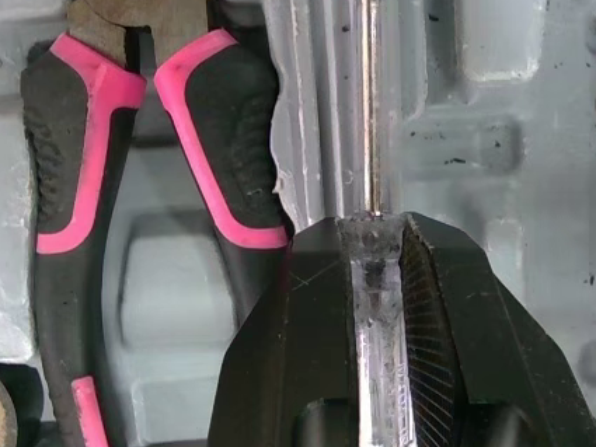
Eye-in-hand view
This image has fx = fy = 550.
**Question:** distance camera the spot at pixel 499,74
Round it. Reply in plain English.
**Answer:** As far as I can tell, the spot at pixel 499,74 is 4 inches from the camera.

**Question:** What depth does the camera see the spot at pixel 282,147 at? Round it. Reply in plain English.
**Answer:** In camera coordinates, the spot at pixel 282,147 has a depth of 4 inches.

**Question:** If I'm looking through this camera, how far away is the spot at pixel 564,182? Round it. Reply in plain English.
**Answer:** The range from the camera to the spot at pixel 564,182 is 5 inches.

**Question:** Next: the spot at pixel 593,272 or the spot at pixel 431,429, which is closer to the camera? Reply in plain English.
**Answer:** Of the spot at pixel 593,272 and the spot at pixel 431,429, the one in front from the camera's view is the spot at pixel 431,429.

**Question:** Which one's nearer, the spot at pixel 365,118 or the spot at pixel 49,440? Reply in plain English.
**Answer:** Measured from the camera, the closer of the spot at pixel 365,118 and the spot at pixel 49,440 is the spot at pixel 365,118.

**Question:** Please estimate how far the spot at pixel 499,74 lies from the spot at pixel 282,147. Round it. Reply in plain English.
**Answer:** From the spot at pixel 499,74 to the spot at pixel 282,147 it is 2 inches.

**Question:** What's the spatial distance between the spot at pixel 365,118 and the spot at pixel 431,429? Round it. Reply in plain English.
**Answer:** The estimated distance from the spot at pixel 431,429 to the spot at pixel 365,118 is 2 inches.

